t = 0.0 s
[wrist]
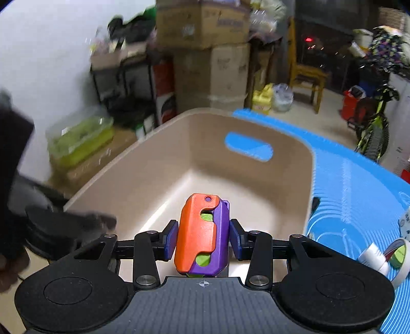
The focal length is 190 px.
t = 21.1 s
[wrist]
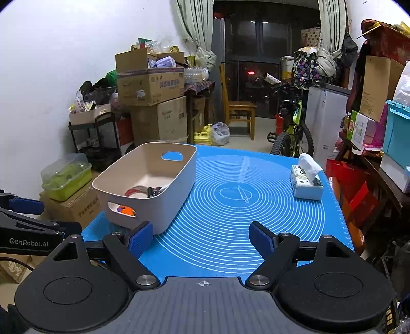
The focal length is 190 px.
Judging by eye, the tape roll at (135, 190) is 0.559 meters from the camera.
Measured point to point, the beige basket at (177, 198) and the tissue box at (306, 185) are 0.362 meters apart.
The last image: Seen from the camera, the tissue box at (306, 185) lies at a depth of 0.497 meters.
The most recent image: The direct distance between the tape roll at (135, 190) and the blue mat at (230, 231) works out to 0.312 meters.
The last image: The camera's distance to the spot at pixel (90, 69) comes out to 1.130 meters.
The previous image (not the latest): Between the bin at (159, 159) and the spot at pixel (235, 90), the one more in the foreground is the bin at (159, 159).
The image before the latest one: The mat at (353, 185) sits 0.329 meters from the camera.
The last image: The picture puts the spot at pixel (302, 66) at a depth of 1.681 meters.
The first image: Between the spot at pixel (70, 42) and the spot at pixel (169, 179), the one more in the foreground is the spot at pixel (169, 179).
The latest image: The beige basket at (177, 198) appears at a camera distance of 0.450 meters.
